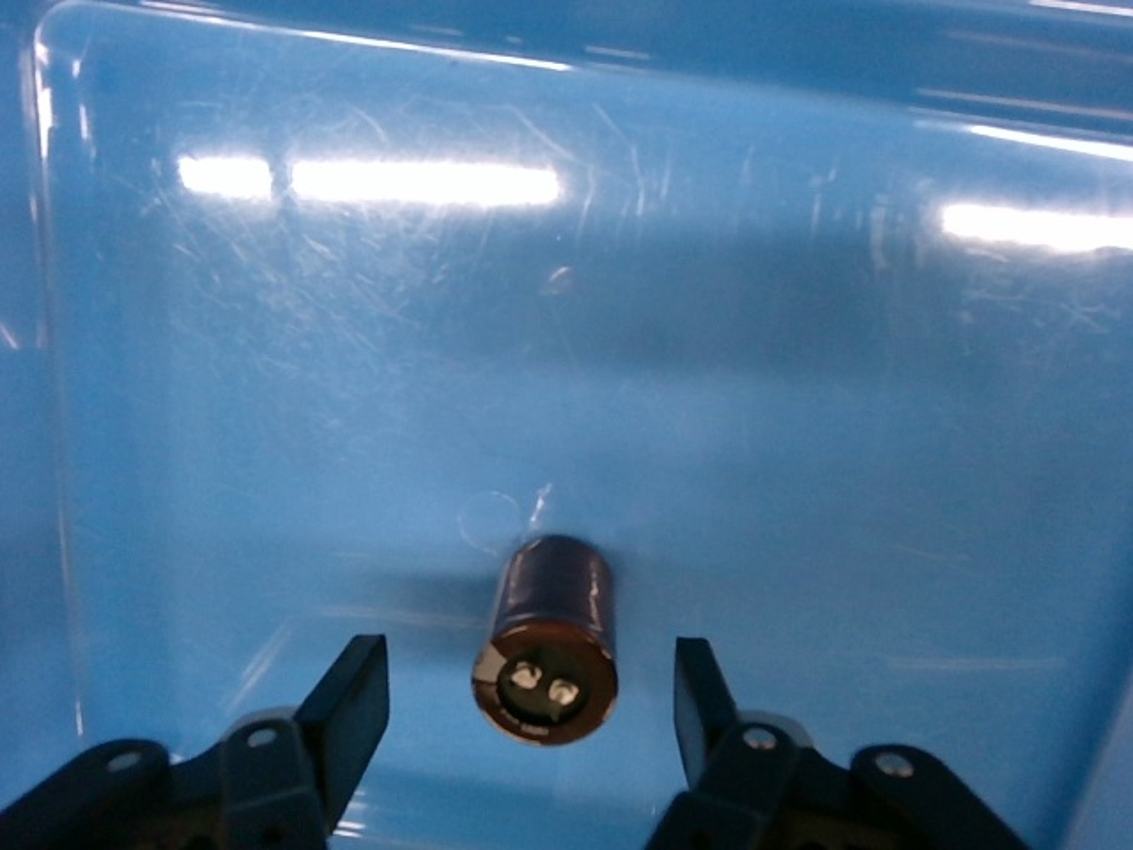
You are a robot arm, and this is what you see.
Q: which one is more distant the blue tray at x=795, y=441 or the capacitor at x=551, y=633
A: the blue tray
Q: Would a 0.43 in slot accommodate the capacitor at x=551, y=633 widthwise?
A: no
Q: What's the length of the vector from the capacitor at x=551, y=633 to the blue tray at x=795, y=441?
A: roughly 3.0 in
